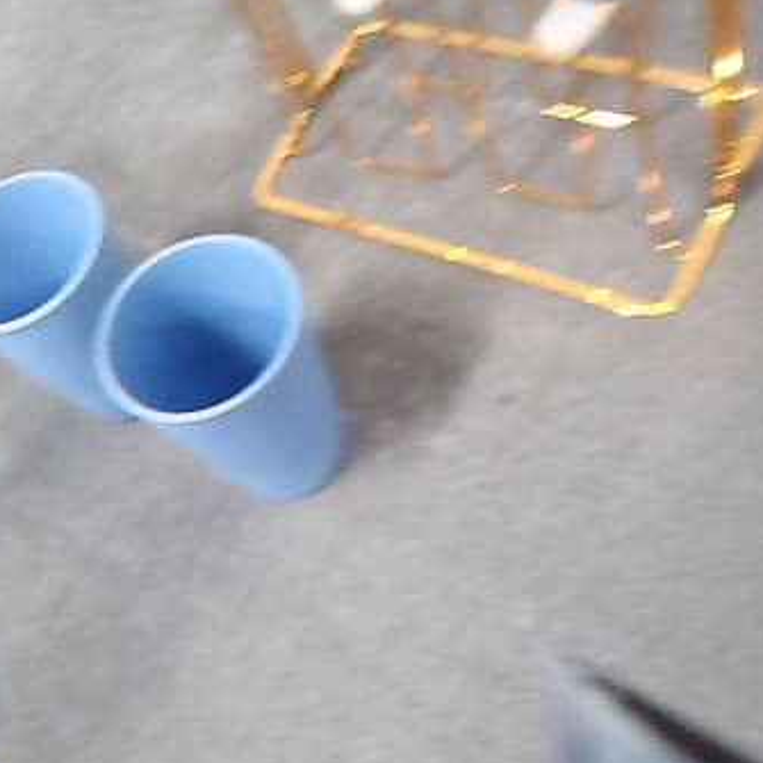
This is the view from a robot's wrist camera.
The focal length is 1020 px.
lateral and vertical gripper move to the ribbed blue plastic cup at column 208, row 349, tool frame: left: 3.3 cm, then down: 3.7 cm
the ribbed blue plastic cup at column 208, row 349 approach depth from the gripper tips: 32.7 cm
